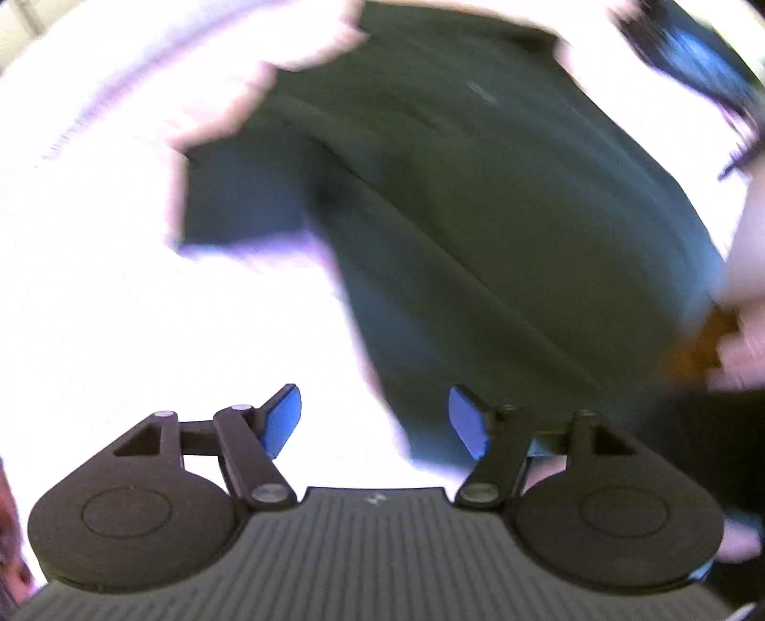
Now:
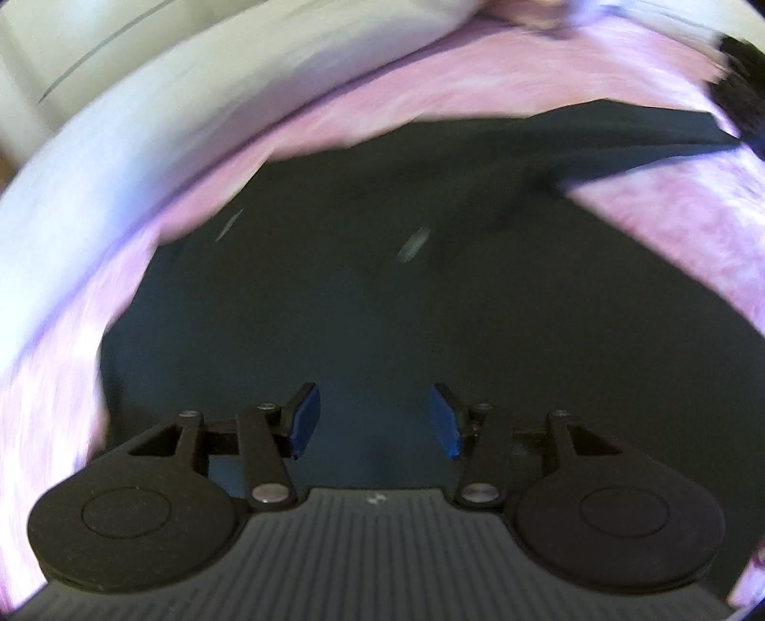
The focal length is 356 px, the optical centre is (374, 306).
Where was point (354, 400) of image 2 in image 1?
[327, 145]
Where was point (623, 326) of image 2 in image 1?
[496, 126]
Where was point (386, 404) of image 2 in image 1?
[347, 147]
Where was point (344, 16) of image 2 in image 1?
out of view
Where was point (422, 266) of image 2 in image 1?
[371, 88]
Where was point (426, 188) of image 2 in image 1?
[377, 53]
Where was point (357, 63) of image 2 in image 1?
out of view
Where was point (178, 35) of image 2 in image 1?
out of view
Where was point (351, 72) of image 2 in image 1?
out of view
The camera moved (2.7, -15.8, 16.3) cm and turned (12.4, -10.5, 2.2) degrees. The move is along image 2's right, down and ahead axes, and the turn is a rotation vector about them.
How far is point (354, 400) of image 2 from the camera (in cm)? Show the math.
In image 1: (327, 145)
Lens distortion: too large to triangulate
Depth ≈ 23.4 cm
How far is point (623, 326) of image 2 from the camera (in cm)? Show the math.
In image 1: (496, 126)
Lens distortion: too large to triangulate
Depth ≈ 21.5 cm
